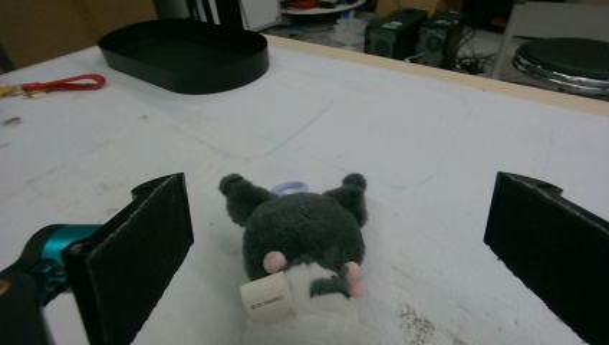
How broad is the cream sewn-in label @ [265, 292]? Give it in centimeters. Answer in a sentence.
The real-world width of the cream sewn-in label @ [265, 292] is close to 1.8 cm.
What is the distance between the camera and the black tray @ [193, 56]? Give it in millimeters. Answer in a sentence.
Looking through the camera, the black tray @ [193, 56] is about 471 mm away.
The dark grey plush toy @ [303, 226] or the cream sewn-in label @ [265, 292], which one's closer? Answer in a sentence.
Between the cream sewn-in label @ [265, 292] and the dark grey plush toy @ [303, 226], the one closer to the camera is the cream sewn-in label.
